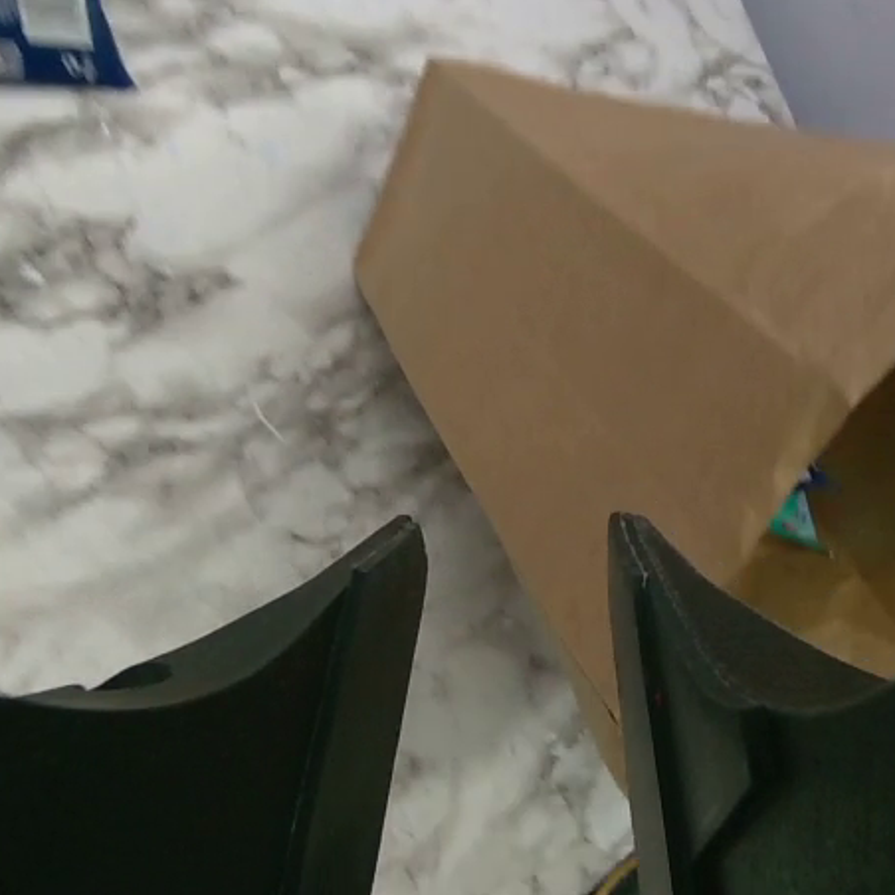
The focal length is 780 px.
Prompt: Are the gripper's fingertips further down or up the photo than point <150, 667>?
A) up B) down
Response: A)

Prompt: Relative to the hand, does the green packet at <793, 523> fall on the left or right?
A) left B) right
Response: B)

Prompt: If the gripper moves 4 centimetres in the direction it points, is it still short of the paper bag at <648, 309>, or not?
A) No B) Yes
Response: B)

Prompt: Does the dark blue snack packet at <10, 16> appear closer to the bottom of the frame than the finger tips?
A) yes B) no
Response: B)

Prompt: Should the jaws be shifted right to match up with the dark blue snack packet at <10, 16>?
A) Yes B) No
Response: B)

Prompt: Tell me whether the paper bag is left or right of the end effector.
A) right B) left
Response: A)

